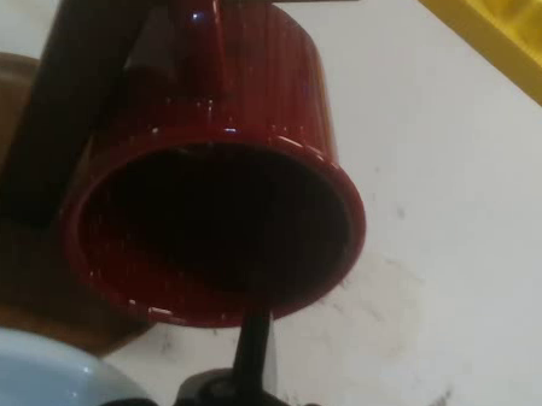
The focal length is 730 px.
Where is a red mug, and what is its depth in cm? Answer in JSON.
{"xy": [266, 70], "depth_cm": 23.3}
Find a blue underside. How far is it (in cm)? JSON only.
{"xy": [0, 394], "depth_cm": 21.4}
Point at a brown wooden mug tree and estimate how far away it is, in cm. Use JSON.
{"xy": [82, 45], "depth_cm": 21.9}
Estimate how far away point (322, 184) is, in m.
0.24
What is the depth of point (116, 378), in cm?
21.5
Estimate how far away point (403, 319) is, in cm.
38.3
